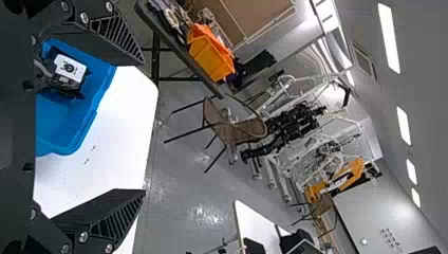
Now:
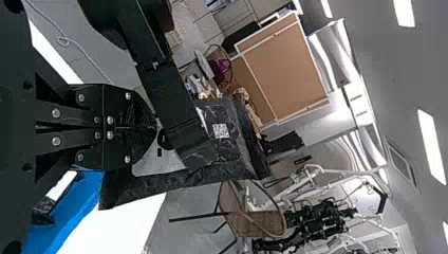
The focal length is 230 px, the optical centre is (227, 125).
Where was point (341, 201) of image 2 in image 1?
[312, 102]
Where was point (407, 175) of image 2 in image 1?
[369, 72]
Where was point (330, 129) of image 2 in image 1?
[298, 40]
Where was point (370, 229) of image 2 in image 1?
[340, 125]
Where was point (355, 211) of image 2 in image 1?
[324, 108]
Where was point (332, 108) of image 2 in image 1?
[298, 17]
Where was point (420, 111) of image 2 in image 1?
[379, 5]
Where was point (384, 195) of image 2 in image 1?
[347, 89]
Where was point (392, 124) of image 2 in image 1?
[356, 24]
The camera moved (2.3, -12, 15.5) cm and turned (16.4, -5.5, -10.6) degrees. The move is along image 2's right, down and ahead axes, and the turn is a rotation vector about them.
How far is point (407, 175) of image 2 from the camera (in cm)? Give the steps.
Match in image 1: (369, 72)
Lens distortion: small
With the camera's turn undone = (369, 72) rotated by (-16.4, 5.5, 10.6) degrees = (402, 168)
Parallax in y = 168 − 175 = -7 px, too small to triangulate
Depth ≈ 439.8 cm
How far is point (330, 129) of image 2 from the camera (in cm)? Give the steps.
Match in image 1: (298, 40)
Lens distortion: small
With the camera's turn undone = (298, 40) rotated by (-16.4, 5.5, 10.6) degrees = (327, 123)
Parallax in y = 123 − 129 = -6 px, too small to triangulate
Depth ≈ 482.2 cm
